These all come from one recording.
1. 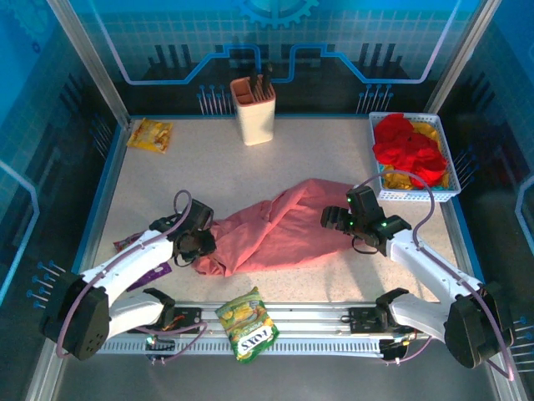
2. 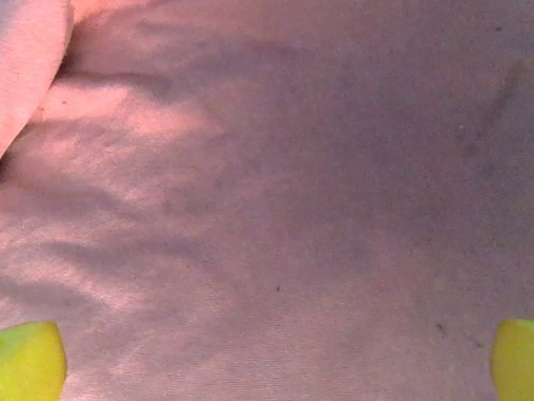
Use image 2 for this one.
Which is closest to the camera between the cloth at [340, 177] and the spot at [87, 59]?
Looks like the cloth at [340, 177].
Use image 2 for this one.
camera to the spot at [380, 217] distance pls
17.4 cm.
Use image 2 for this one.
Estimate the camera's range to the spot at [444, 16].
I'd estimate 16.8 cm.
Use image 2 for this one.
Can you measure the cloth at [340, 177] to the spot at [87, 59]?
Looks like 13.2 cm.
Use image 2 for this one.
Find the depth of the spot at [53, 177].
Maybe 22.3 cm.
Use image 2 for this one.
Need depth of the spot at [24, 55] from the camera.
It's roughly 20.6 cm from the lens.
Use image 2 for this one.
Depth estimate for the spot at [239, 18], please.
The depth is 19.5 cm.
